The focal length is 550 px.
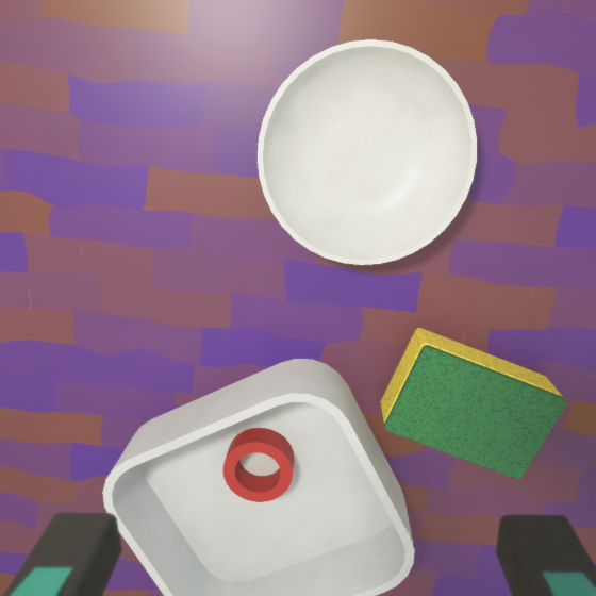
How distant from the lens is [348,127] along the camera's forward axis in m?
0.329

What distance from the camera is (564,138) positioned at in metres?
0.327

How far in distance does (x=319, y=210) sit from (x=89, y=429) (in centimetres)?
23.4

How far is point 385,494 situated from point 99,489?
0.221 metres

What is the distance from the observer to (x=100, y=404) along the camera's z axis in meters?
0.401

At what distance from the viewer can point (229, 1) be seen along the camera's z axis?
12.42 inches

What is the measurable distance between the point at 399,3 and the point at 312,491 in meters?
0.326

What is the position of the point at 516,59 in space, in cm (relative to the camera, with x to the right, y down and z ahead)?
(12.5, -13.6, 31.6)

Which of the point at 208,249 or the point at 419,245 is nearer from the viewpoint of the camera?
the point at 419,245

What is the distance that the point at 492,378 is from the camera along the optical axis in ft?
1.108

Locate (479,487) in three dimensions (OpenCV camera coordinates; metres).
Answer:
(0.132, 0.138, 0.403)

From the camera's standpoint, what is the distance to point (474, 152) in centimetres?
30.0

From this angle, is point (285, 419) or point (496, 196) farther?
point (285, 419)

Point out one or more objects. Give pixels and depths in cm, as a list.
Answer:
- bowl (367, 152): 33.3 cm
- bin (279, 535): 42.3 cm
- sponge (470, 403): 34.4 cm

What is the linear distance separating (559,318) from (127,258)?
28.6 centimetres

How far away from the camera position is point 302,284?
14.34 inches

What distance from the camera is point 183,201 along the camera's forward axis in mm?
352
